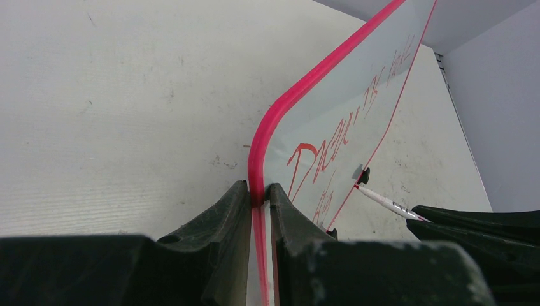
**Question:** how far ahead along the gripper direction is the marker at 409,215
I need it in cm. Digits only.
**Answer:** 5.4

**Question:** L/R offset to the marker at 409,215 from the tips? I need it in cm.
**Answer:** 15.2 right

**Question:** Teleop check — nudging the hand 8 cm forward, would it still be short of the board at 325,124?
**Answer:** No.

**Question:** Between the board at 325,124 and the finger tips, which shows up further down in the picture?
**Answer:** The finger tips.

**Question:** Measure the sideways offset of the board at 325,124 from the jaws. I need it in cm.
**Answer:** 4.1 right

